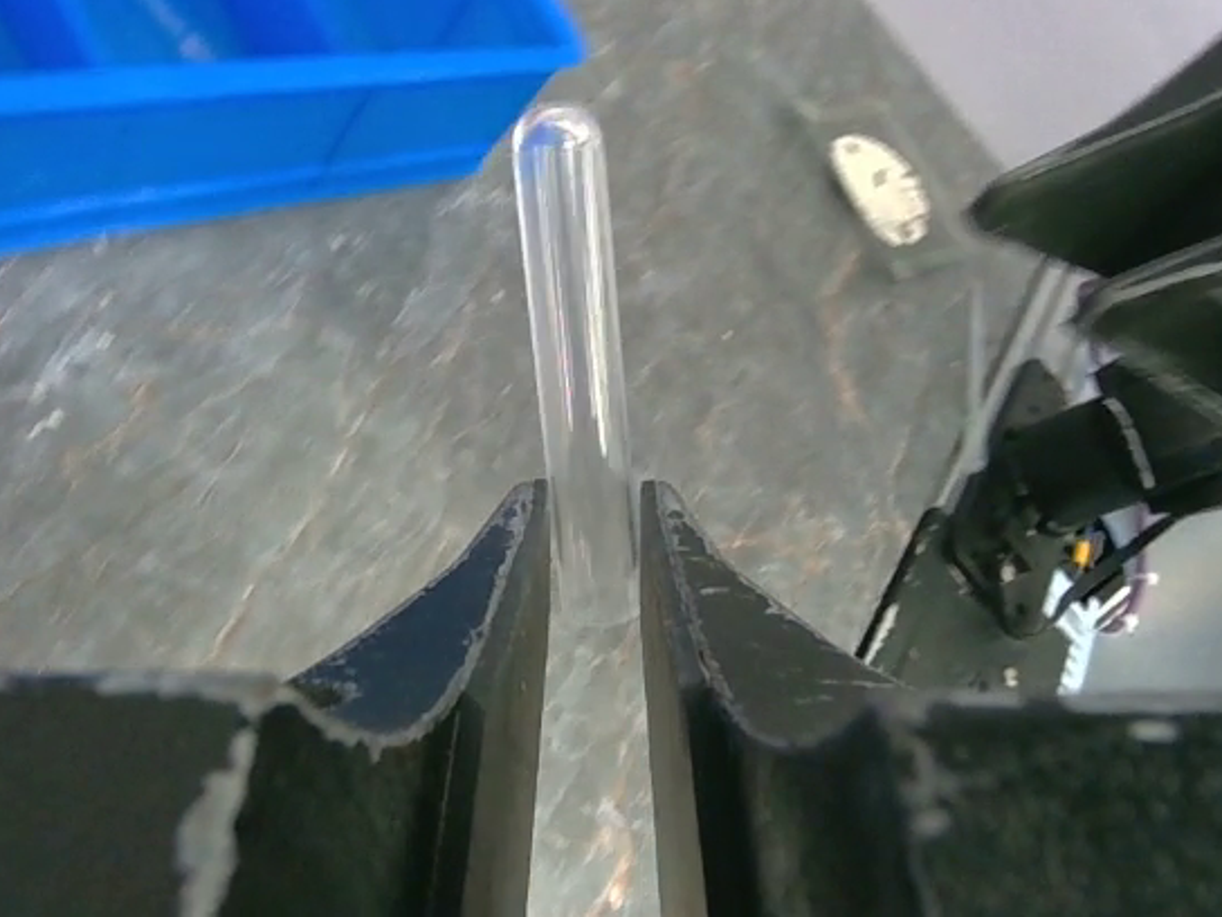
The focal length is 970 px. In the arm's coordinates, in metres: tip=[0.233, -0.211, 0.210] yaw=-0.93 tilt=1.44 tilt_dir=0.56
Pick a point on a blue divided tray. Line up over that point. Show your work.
Blue divided tray: at (5, 41)
Going straight down, the gripper lands at: (593, 502)
Offset right in the image ≈ -0.129 m
Offset up in the image ≈ 0.213 m
Image right, in the arm's axes = (cos(yaw), sin(yaw)) = (cos(-0.93), sin(-0.93)) = (0.598, -0.802)
Image up, in the arm's axes = (-sin(yaw), cos(yaw)) = (0.802, 0.598)
Move = offset right · image right + offset up · image up = -0.129 · (0.598, -0.802) + 0.213 · (0.802, 0.598) = (0.094, 0.231) m
New position = tip + move = (0.233, -0.211) + (0.094, 0.231) = (0.327, 0.020) m
Distance to move = √(0.094² + 0.231²) = 0.249 m
Lined up already (within 0.02 m)? 0.249 ≥ 0.02, so no
